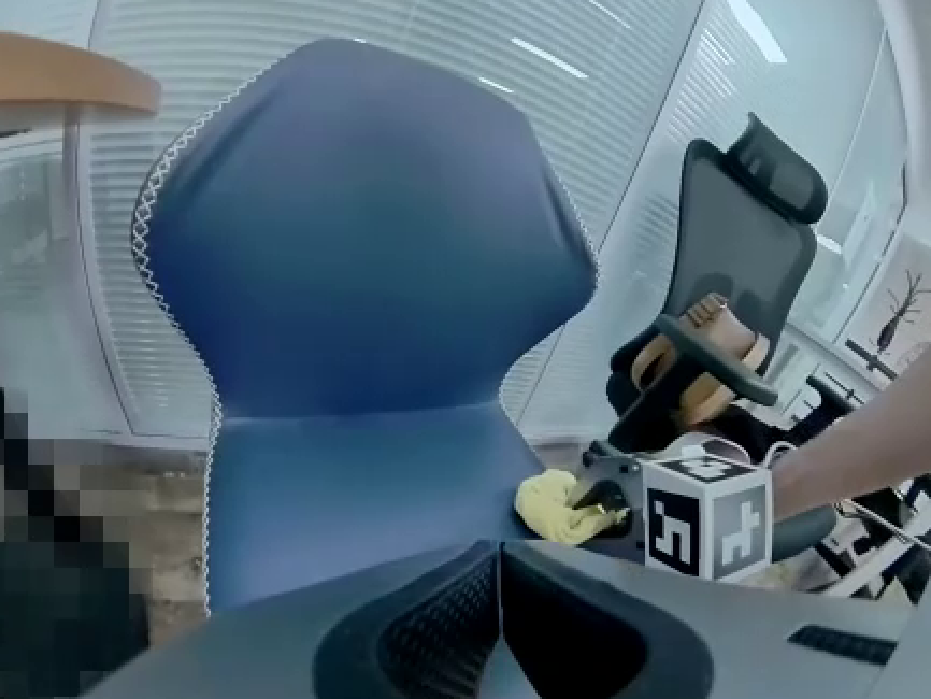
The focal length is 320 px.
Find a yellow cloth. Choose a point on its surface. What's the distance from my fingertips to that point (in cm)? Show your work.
Where the fingertips would meet: pixel (516, 533), depth ≈ 11.0 cm
Yellow cloth: pixel (540, 500), depth ≈ 32.9 cm
Forward = object depth − fingertip depth = 32.9 − 11.0 = 21.9 cm
Right of the fingertips ≈ 4.1 cm
Down from the fingertips ≈ 6.9 cm
Distance = √(forward² + right² + down²) = √(21.9² + 4.1² + 6.9²) = 23.3 cm
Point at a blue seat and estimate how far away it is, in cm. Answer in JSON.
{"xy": [357, 239], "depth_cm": 25.8}
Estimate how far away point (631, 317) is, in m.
0.830
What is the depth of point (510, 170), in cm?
29.5
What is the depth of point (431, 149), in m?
0.253
